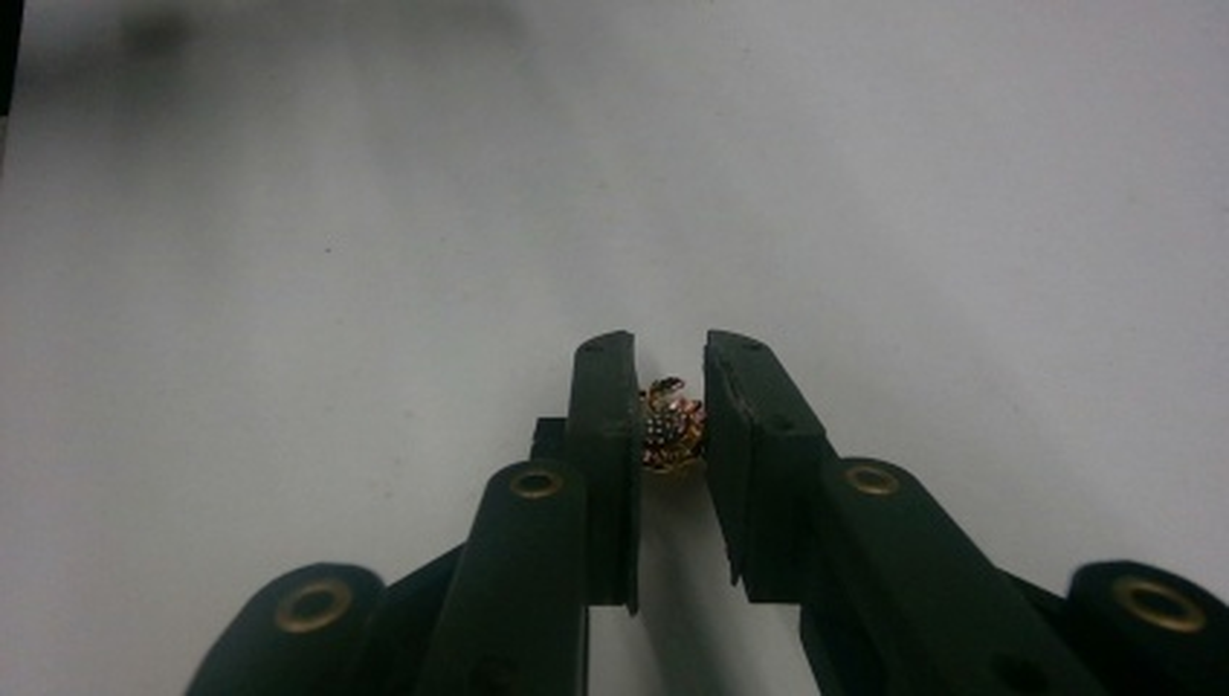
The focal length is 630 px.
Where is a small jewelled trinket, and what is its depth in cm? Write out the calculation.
Location: (671, 413)
Edge pixels: (672, 378), (672, 471)
Size in pixels = 471 − 378 = 93 px
Physical size ≈ 1.4 cm
Depth = focal length × physical size ÷ size in pixels = 630 × 1.4 ÷ 93 = 9.5 cm
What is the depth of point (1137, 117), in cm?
15.6
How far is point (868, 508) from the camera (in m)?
0.065
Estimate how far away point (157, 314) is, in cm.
13.7
